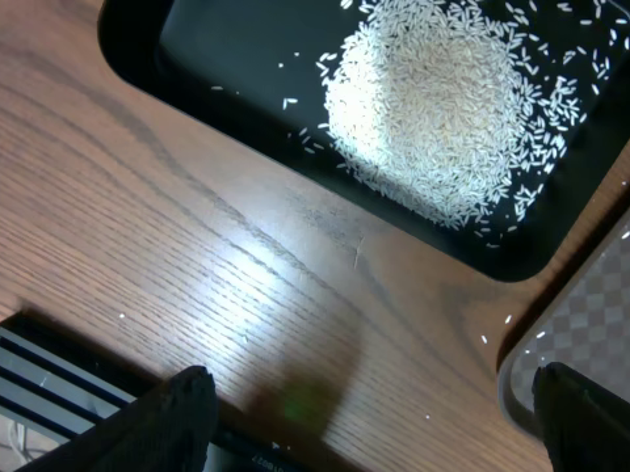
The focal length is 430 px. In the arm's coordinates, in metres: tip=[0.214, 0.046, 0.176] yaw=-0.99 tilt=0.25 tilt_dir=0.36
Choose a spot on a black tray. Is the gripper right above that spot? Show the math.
Black tray: pixel (194, 45)
Going straight down, the gripper lands at: (354, 226)
Gap right in the picture: about -0.094 m
Gap up in the picture: about 0.108 m
Picture right, in the arm's axes = (cos(yaw), sin(yaw)) = (cos(-0.99), sin(-0.99)) = (0.549, -0.836)
Picture up, in the arm's axes = (-sin(yaw), cos(yaw)) = (0.836, 0.549)
Move = gap right * picture right + gap up * picture up = -0.094 * (0.549, -0.836) + 0.108 * (0.836, 0.549) = (0.039, 0.138) m
Target = tip + move = (0.214, 0.046) + (0.039, 0.138) = (0.253, 0.184) m
Length of the move = sqrt(0.039^2 + 0.138^2) = 0.143 m
Lined up (within 0.02 m)? 0.143 >= 0.02, so no
